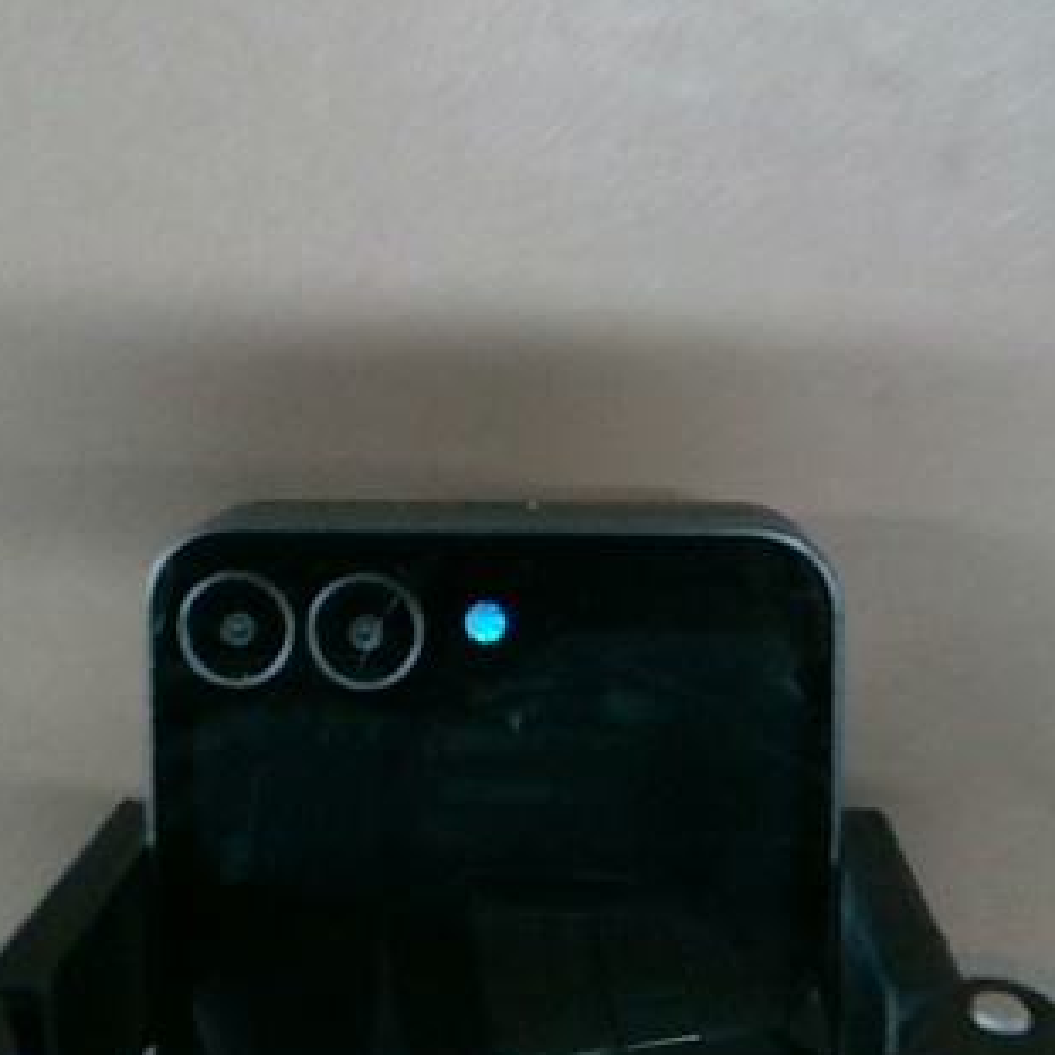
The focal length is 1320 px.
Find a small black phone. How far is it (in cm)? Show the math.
Pixel: (493, 764)
Opposite edges: (154, 829), (836, 829)
Size in the image = 836 - 154 = 682 px
Physical size ~ 6.9 cm
Depth = focal length * physical size / size in the image = 1320 * 6.9 / 682 = 13.4 cm
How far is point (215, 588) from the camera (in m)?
0.13
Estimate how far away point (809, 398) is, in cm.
17.1
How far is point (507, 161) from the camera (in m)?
0.17
